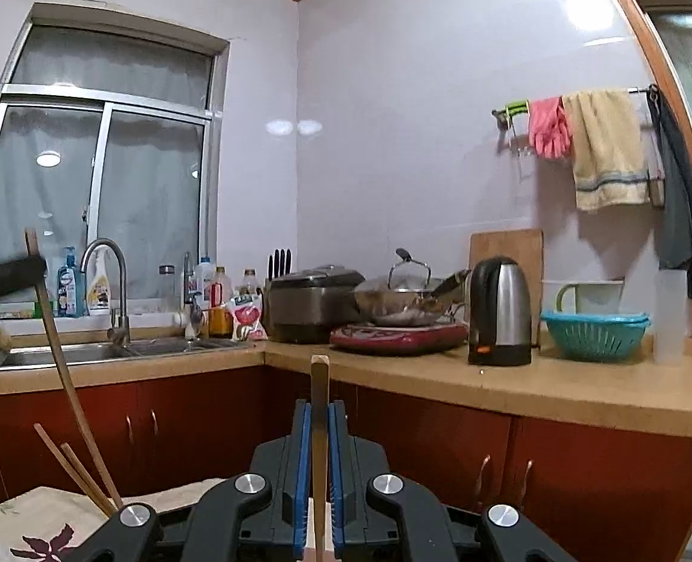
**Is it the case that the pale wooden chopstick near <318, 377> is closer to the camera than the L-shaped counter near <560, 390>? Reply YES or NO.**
YES

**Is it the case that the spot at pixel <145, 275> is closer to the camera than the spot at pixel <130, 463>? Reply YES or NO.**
NO

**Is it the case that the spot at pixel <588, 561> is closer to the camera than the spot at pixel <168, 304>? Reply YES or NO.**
YES

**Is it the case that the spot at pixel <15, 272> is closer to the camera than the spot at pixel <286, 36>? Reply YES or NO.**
YES

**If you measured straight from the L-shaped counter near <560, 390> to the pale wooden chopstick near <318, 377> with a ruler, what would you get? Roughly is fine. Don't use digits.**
fifty-five centimetres

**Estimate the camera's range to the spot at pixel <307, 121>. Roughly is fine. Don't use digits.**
one hundred eighty-three centimetres

